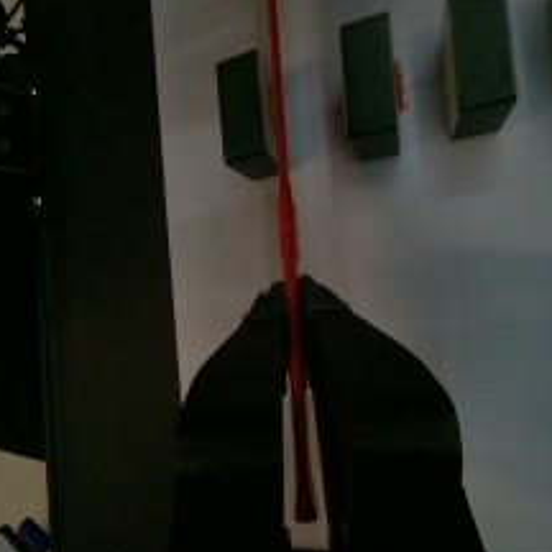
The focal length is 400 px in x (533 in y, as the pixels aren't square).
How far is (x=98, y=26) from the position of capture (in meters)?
0.254

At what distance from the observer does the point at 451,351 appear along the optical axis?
0.610 feet

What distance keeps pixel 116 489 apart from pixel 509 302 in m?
0.237

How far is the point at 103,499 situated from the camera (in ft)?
0.844

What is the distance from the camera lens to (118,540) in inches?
9.97

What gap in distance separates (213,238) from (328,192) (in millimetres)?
69

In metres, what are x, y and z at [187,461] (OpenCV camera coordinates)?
(-0.016, 0.024, 0.071)

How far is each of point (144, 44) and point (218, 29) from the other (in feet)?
0.169

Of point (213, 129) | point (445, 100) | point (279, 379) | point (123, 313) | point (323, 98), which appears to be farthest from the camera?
point (123, 313)

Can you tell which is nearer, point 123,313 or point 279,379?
point 279,379

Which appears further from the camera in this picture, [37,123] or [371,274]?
[37,123]

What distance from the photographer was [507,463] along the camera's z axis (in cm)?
17.9

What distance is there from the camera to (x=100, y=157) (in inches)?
10.04

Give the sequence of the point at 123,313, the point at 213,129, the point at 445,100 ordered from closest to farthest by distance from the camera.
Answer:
the point at 445,100
the point at 213,129
the point at 123,313

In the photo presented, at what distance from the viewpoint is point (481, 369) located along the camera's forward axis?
18.2 cm

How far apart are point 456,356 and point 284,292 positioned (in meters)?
0.104

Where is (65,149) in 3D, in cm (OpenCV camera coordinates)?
(-14.2, -6.4, 26.5)

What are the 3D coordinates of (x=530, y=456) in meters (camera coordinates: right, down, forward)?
(0.111, 0.059, 0.176)

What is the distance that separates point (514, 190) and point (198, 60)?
0.174 metres

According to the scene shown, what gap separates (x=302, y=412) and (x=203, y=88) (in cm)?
17.1

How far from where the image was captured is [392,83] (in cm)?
15.5

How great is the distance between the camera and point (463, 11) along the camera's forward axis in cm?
14.5
